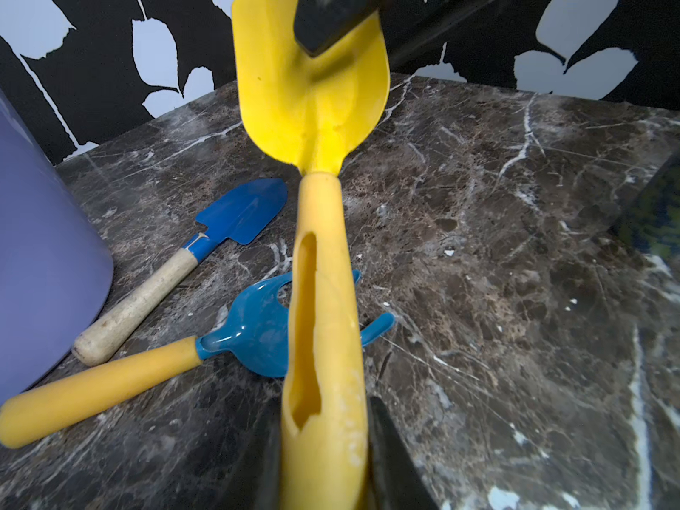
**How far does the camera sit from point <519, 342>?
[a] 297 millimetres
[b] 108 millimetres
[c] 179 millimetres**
c

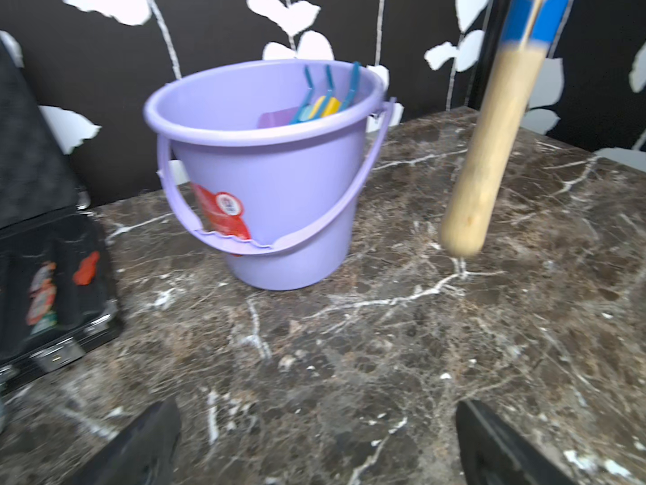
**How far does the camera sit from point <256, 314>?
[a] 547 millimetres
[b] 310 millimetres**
b

